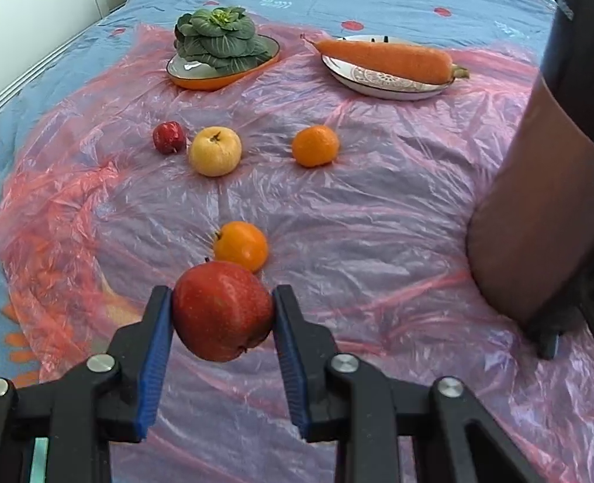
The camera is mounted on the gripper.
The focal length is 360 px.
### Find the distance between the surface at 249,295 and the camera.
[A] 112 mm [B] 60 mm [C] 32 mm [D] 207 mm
A

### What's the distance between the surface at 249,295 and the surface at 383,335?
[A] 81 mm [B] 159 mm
B

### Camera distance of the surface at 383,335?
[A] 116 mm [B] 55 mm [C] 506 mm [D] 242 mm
D

